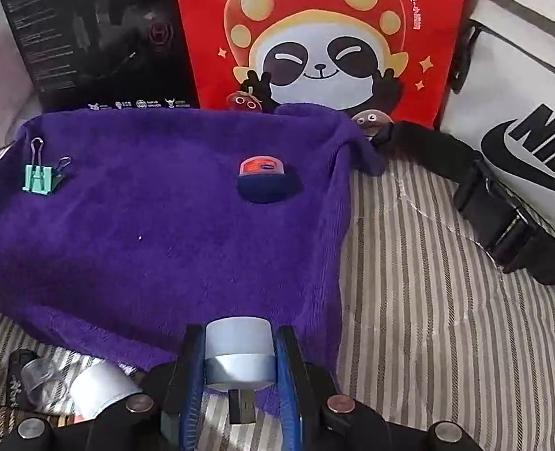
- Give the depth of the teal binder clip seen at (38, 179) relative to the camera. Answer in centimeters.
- about 28.1 cm
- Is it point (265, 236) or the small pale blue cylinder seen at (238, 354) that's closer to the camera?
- the small pale blue cylinder seen at (238, 354)
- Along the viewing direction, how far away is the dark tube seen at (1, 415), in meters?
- about 0.140 m
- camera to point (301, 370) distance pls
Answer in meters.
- about 0.088 m
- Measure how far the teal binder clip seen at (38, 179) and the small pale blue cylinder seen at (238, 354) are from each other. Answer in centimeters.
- about 29.4 cm
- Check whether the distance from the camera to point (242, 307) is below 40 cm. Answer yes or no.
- yes
